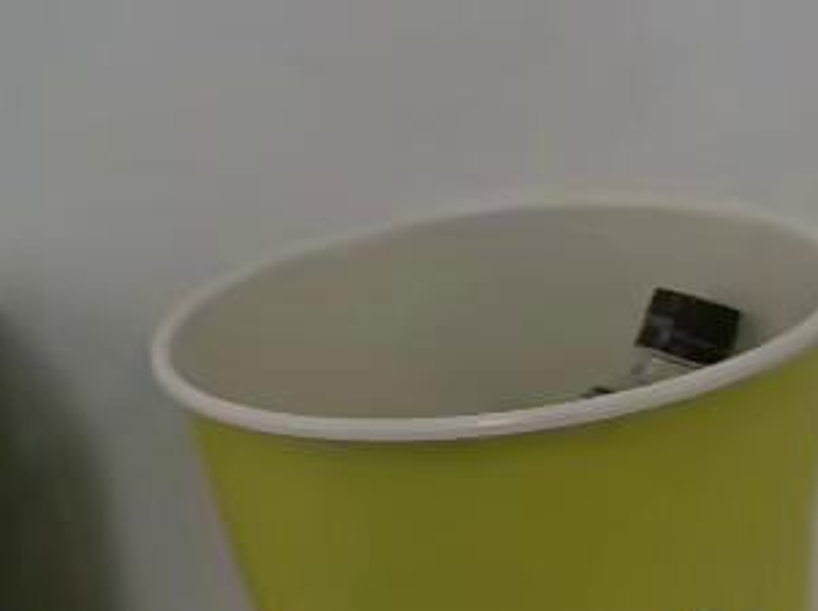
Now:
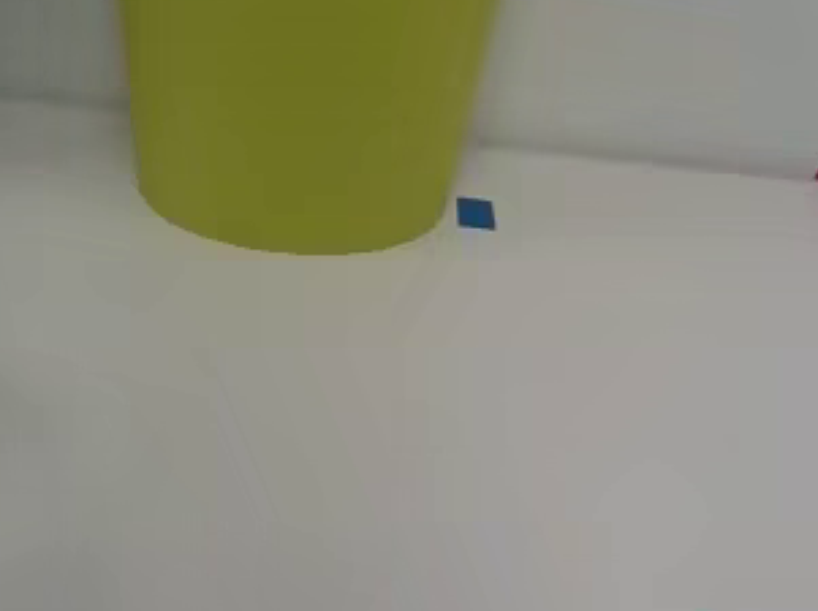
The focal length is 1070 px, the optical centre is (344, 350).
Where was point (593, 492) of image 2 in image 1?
out of view
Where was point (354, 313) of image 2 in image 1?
out of view
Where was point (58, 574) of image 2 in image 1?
out of view
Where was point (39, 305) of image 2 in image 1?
out of view
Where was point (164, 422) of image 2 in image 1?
out of view
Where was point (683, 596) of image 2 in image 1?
out of view
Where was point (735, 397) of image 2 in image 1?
out of view
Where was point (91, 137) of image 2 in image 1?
out of view
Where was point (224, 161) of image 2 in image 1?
out of view
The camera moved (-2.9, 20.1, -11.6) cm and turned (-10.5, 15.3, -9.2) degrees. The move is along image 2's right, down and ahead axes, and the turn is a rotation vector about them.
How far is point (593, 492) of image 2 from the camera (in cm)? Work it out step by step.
Match in image 1: out of view, so can't triangulate
Depth by eye ≈ 35.1 cm
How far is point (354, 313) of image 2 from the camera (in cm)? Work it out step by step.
Match in image 1: out of view, so can't triangulate
Depth by eye ≈ 44.2 cm
